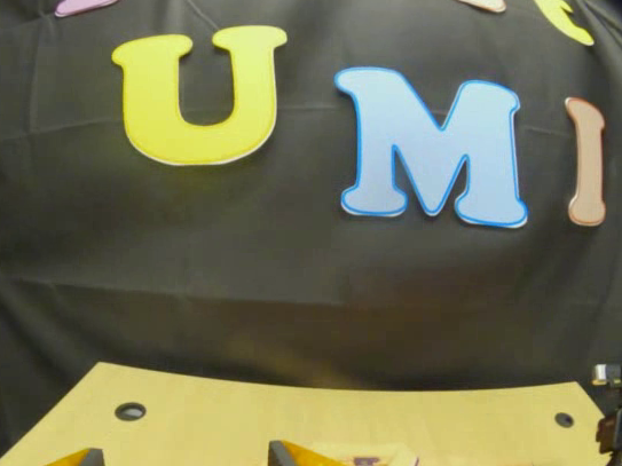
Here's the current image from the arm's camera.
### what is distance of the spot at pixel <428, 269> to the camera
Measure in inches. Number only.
27.0

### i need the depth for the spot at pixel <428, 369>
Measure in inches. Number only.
27.4

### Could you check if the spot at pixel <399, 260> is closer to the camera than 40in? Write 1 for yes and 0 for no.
1

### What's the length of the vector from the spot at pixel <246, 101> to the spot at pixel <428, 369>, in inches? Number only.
27.2

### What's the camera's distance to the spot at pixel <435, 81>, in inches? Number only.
26.3

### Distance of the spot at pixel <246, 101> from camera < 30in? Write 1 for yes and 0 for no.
1

